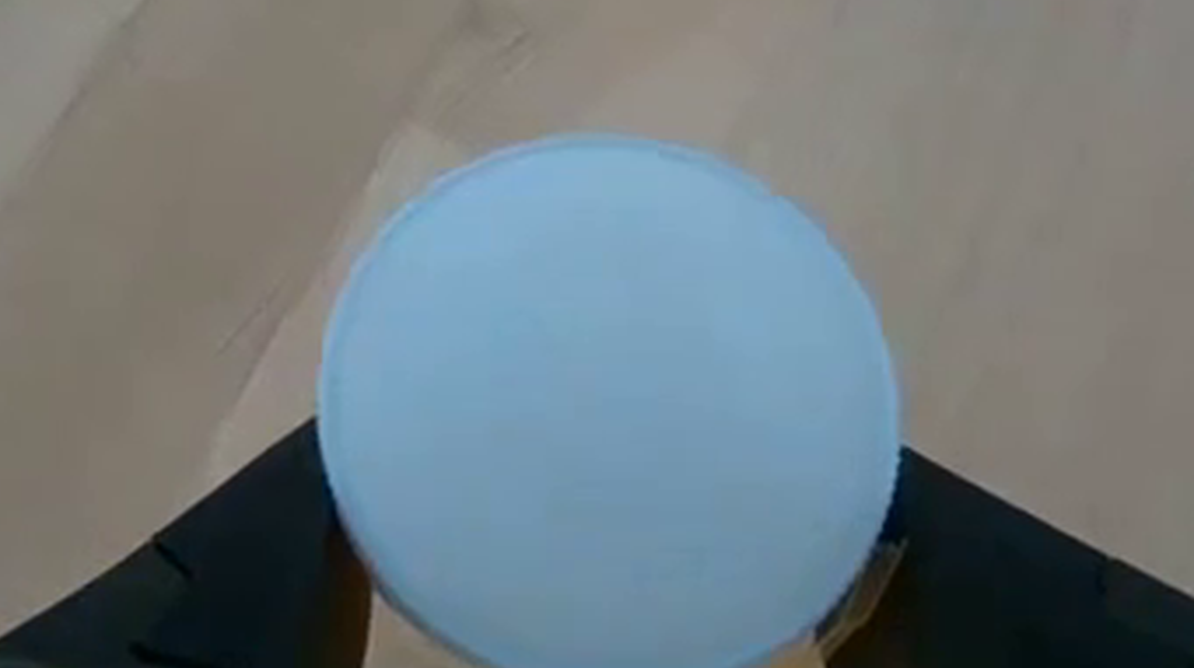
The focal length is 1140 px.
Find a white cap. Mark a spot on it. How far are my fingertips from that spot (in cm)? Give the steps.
Where the fingertips would meet: at (605, 474), depth ≈ 11.0 cm
White cap: at (611, 445), depth ≈ 8.7 cm
Ahead = object depth - fingertip depth = 8.7 - 11.0 = -2.3 cm
Right of the fingertips ≈ -0.2 cm
Down from the fingertips ≈ -0.6 cm
Straight-line distance = √(ahead² + right² + down²) = √((-2.3)² + (-0.2)² + (-0.6)²) = 2.4 cm
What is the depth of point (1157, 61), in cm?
17.6
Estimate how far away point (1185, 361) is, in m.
0.163
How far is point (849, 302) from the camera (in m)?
0.091
